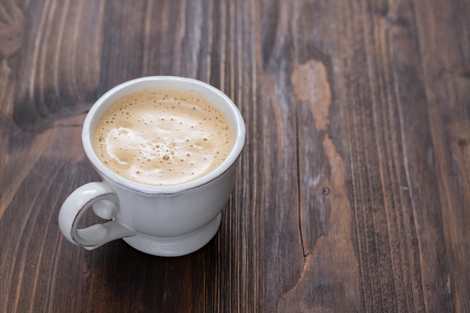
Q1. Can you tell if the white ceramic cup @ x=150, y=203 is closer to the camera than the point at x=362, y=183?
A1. yep

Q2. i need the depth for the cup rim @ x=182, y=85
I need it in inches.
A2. I'd estimate 25 inches.

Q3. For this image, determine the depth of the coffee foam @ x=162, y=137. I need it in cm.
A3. Around 61 centimeters.

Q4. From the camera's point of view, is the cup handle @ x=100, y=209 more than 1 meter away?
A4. nope

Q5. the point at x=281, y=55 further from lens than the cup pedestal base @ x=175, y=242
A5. yep

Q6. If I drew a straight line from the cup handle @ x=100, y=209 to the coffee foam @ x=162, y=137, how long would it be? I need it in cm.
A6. ~6 centimeters

